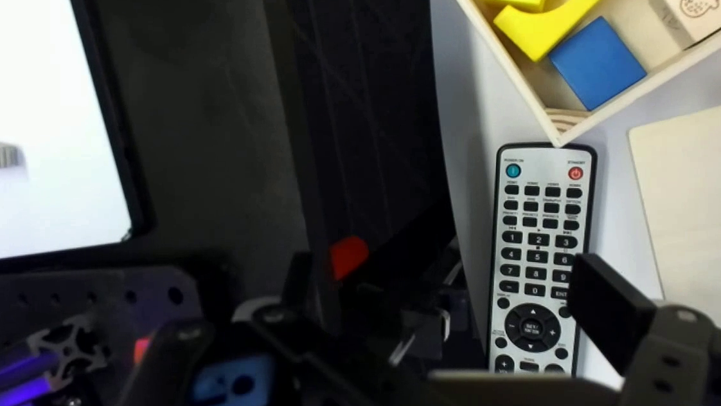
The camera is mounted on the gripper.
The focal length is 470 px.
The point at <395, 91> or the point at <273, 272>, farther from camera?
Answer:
Farther: the point at <395, 91>
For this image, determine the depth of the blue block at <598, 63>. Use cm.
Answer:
Depth: 24.0 cm.
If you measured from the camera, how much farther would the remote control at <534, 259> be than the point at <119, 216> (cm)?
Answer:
Roughly 6.5 cm farther from the camera.
